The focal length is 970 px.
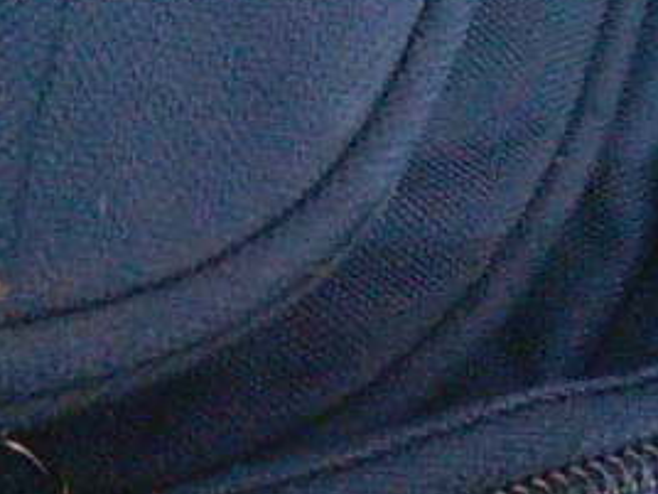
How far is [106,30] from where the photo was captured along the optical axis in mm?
79

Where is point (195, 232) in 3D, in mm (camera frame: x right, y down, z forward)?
(-11, -1, 82)

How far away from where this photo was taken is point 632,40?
104 mm

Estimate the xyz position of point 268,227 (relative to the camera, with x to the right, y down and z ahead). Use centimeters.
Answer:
(-0.5, -0.2, 8.5)

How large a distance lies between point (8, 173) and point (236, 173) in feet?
0.063

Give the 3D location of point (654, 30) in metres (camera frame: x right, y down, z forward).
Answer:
(0.035, -0.023, 0.107)

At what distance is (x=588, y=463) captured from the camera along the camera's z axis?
0.074 m

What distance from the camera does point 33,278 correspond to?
76mm

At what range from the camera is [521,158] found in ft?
0.318

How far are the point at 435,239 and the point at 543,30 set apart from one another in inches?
0.95

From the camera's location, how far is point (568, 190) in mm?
100

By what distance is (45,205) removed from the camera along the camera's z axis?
0.077m

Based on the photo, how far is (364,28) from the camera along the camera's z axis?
0.086 metres

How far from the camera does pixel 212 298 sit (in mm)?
82

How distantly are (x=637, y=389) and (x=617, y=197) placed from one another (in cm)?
3.2

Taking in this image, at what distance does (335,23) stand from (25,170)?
3.0 cm
